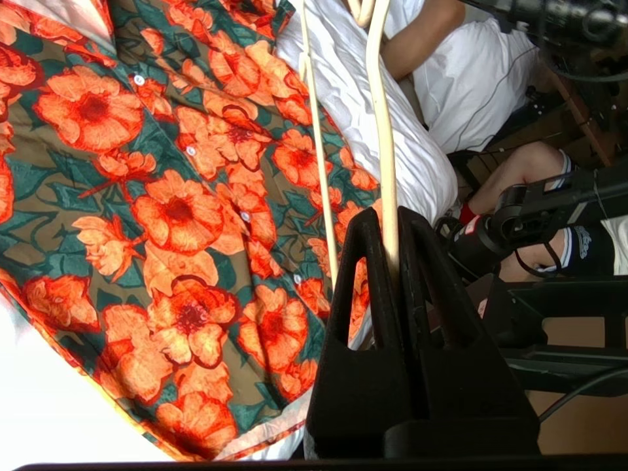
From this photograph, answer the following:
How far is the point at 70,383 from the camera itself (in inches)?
15.36

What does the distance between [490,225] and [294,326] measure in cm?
34.8

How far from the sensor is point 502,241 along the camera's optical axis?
64.4 centimetres

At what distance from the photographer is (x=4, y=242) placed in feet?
1.313

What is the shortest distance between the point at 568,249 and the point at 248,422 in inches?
43.58

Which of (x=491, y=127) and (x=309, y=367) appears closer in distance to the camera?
(x=309, y=367)

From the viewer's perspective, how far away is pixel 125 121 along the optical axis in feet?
1.681

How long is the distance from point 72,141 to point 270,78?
31.3 centimetres

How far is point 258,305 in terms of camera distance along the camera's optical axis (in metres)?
0.518

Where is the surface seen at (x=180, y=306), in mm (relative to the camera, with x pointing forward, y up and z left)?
(467, -77, 143)

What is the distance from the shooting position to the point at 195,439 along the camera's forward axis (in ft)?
1.389

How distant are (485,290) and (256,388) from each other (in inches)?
10.66

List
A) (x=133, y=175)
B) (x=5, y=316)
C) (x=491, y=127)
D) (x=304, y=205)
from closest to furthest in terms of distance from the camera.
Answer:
1. (x=5, y=316)
2. (x=133, y=175)
3. (x=304, y=205)
4. (x=491, y=127)

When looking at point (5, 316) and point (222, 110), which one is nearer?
point (5, 316)

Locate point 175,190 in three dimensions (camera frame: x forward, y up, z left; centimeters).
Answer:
(51.7, 5.3, 16.3)

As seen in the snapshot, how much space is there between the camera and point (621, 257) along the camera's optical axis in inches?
51.40

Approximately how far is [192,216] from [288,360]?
0.686 feet

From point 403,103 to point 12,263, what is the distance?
0.752m

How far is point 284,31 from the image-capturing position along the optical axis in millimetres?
732

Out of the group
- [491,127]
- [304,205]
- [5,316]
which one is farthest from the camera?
[491,127]

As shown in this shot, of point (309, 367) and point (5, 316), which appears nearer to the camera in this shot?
point (5, 316)

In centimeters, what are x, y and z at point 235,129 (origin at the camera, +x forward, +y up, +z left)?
(58.5, 14.3, 10.6)

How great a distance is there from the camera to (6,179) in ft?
1.381
